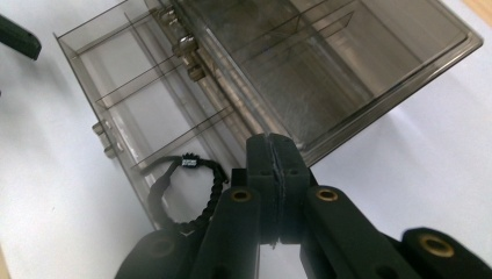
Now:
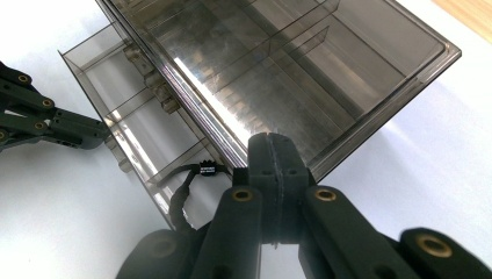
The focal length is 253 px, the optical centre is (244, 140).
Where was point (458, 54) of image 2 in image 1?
[479, 43]
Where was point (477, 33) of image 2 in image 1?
out of view
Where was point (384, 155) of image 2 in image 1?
[393, 142]
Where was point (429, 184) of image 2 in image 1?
[434, 173]
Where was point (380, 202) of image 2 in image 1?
[384, 186]
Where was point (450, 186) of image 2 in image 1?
[454, 176]
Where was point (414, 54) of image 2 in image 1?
[435, 41]
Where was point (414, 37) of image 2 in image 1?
[437, 25]
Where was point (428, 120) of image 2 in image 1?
[439, 112]
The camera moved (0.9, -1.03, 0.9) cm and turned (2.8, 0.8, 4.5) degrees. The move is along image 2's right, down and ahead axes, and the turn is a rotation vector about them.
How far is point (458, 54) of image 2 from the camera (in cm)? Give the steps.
Match in image 1: (479, 43)
Lens distortion: small
Without the rotation = (479, 43) rotated by (-2.8, -0.8, -4.5) degrees = (461, 41)
Parallax in y = 41 - 54 = -13 px
Pixels from centre = 41 - 140 = -99 px
Depth = (focal length * move down - pixels from centre * move ahead) / parallax = (253 * (-1.03) - (-99) * 0.9) / (-13) = (-260.59 - (-89.1)) / (-13) = -171.49 / (-13) = 13.2 cm
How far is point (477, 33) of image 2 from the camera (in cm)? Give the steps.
Match in image 1: out of view, so can't triangulate
Estimated depth: about 25.3 cm
